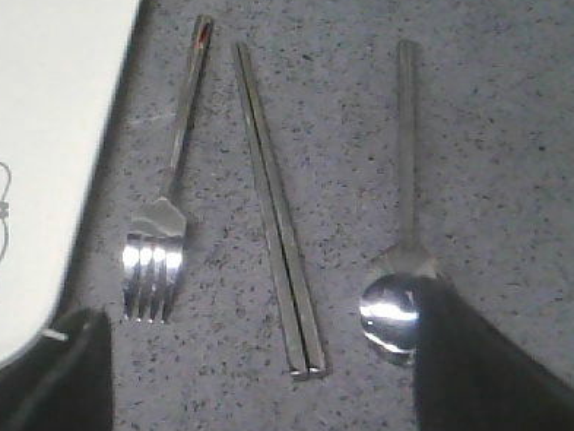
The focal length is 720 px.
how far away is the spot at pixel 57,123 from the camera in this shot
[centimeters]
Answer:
34 centimeters
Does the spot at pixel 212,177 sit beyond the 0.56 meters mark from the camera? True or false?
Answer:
False
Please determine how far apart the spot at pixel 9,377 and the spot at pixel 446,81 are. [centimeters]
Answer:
32 centimeters
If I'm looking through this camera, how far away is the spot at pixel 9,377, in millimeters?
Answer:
90 millimeters
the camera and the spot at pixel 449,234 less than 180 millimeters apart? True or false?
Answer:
False
